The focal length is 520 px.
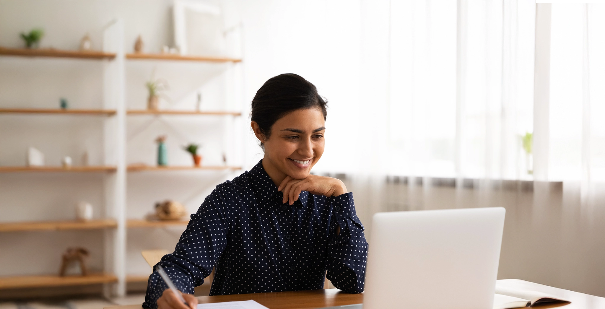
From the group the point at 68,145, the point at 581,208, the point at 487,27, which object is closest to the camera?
the point at 581,208

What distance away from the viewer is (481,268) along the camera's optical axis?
1051 mm

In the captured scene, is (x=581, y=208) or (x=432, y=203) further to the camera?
(x=432, y=203)

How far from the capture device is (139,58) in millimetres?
4090

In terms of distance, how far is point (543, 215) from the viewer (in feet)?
7.36

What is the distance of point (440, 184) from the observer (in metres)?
2.90

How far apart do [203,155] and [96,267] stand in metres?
1.23

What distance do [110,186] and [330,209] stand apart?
2912mm

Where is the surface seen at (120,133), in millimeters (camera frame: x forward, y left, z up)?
(3896, 1353, 155)

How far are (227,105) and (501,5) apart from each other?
8.44ft

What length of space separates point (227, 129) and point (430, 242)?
362 cm

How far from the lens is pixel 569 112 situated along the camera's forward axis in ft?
7.06

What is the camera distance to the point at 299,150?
4.96 feet

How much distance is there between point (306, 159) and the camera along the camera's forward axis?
4.99 ft

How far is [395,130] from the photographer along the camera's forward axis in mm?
3295

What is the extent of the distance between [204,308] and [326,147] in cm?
304

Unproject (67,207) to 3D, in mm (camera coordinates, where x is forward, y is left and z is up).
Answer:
(4121, 1846, -414)

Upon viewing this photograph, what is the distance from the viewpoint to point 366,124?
3.58 m

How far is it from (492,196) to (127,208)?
2.94 m

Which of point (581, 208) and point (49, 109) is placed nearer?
point (581, 208)

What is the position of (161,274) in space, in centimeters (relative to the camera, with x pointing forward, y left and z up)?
(108, 29, -25)

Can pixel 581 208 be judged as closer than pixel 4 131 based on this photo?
Yes

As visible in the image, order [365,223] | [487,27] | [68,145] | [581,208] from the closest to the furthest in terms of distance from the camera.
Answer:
[581,208] → [487,27] → [365,223] → [68,145]
